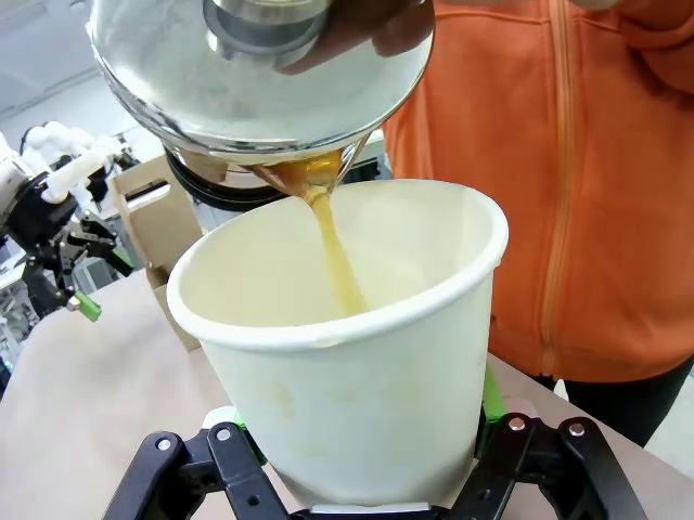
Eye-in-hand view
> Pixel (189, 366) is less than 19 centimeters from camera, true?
no
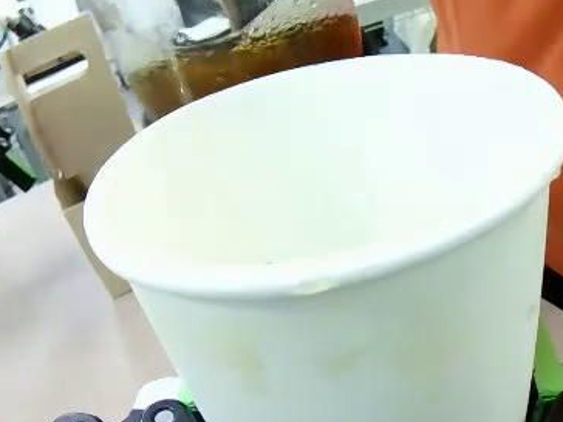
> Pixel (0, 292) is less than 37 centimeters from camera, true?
no
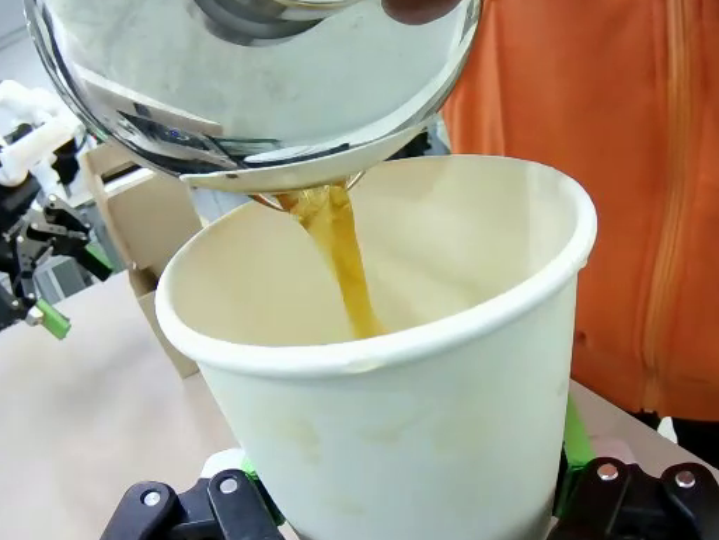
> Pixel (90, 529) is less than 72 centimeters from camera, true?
yes
